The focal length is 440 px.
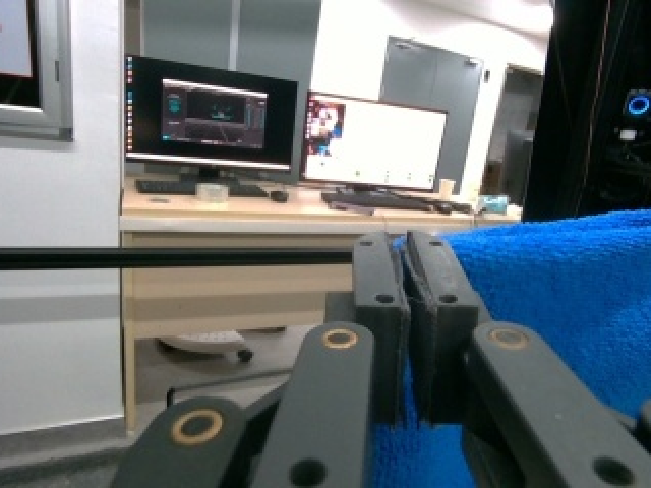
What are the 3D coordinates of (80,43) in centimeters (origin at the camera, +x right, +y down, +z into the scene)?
(-58.8, -48.2, 109.3)

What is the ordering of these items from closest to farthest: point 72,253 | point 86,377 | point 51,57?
point 72,253, point 51,57, point 86,377

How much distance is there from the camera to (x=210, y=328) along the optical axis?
4.841 feet

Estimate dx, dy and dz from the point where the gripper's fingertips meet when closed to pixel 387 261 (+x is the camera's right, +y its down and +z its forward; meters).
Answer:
(-0.003, -0.004, -0.015)

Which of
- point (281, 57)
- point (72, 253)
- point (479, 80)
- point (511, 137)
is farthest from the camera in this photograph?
point (479, 80)

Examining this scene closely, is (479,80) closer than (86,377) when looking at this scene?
No

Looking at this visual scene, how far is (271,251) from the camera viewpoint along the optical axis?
43.49 inches

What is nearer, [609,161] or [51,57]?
[51,57]

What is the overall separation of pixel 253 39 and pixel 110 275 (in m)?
1.070

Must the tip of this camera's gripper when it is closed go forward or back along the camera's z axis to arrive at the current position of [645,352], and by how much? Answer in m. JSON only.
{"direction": "forward", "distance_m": 0.036}

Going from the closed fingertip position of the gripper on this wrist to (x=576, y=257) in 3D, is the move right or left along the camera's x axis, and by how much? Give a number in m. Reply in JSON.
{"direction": "right", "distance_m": 0.062}

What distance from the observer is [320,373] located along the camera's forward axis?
6.3 cm

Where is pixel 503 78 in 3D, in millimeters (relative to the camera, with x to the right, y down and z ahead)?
(2097, -1952, 5059)

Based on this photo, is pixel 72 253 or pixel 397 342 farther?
pixel 72 253

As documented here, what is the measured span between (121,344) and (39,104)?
68.9 cm

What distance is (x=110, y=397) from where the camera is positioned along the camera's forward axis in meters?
1.373

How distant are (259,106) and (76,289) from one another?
900mm

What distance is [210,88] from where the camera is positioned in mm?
1616

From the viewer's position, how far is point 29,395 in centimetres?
128.1

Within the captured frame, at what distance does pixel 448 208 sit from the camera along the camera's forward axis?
1.801m

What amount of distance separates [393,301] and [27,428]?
158.2cm

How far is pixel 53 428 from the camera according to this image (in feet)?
4.352

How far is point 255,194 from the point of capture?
1613 mm

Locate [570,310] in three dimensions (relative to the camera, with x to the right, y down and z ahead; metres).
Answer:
(0.080, 0.022, 0.139)

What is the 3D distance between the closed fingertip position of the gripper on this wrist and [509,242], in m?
0.046

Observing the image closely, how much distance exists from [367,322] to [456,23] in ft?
17.506

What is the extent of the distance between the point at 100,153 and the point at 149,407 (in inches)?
35.21
